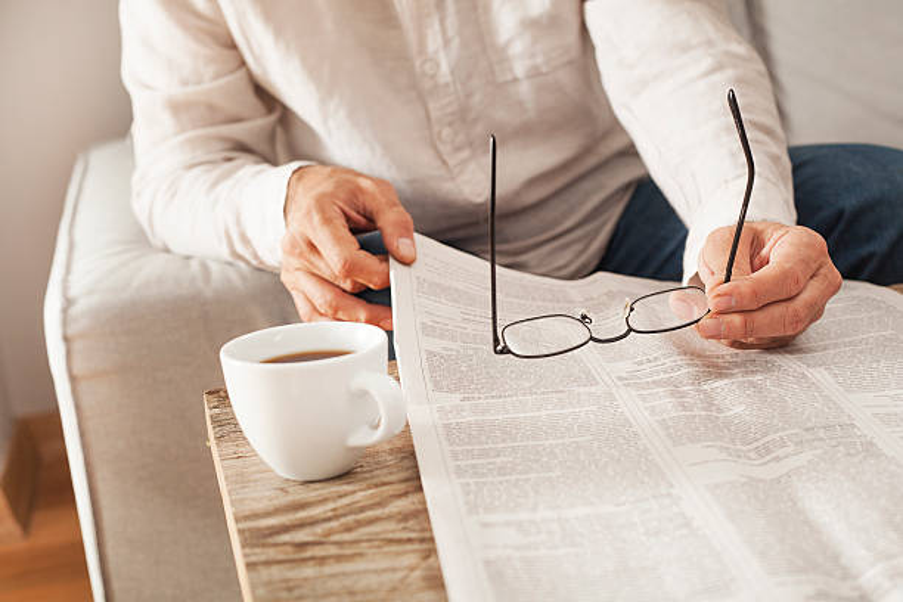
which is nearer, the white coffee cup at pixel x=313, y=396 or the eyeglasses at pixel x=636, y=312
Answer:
white coffee cup
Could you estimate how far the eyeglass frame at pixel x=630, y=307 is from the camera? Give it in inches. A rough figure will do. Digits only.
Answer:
30
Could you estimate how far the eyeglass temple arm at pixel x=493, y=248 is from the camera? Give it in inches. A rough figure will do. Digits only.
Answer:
27
